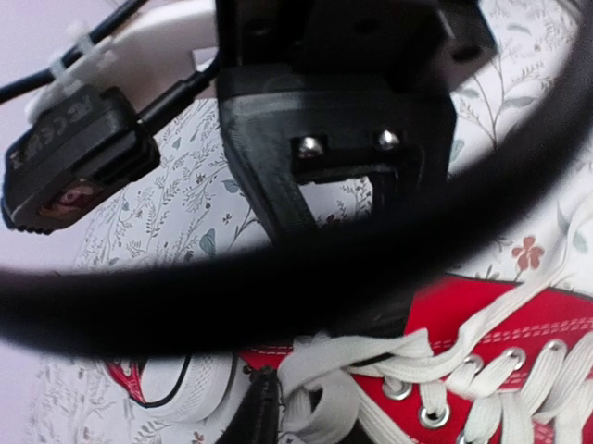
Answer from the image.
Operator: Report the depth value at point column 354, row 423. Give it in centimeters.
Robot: 6.1 centimetres
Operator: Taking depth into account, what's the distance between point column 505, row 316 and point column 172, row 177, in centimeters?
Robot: 37.0 centimetres
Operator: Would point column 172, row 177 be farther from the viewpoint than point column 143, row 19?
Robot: yep
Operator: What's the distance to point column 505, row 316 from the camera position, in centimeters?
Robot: 9.4 centimetres
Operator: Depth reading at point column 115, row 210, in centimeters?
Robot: 43.1 centimetres
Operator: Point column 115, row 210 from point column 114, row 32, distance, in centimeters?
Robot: 42.9 centimetres
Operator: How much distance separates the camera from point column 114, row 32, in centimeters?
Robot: 6.6 centimetres
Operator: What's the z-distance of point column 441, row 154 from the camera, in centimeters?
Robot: 8.0 centimetres
